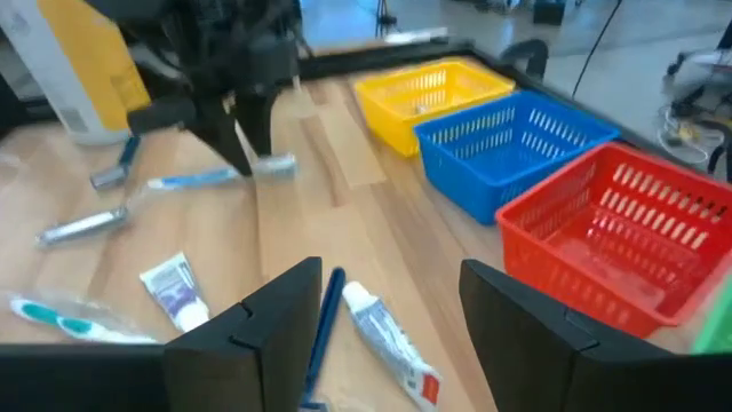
### Is the distance from the camera to pixel <605, 247> greater than the distance to the tube at <389, 332>? Write 1 for yes and 0 for no.
1

### Find the real distance, not the image one, between pixel <548, 103> and the tube at <389, 332>. I need it in cm. Roughly is fine. Leave out the unit.
29

### Am I right that pixel <548, 103> is closer to the camera than pixel <666, 68>, or not? Write 1 for yes and 0 for no.
1

### Tell me how far into the scene pixel <53, 201> sits, measured from the camera. I need it in cm. Roughly is fine. Leave out the unit.
39

### what depth is pixel <333, 132> at
I need it in cm. Roughly is fine. Leave out the unit.
47

### the depth at pixel <267, 179> (cm)? Roughly is fine. Leave out the unit.
40

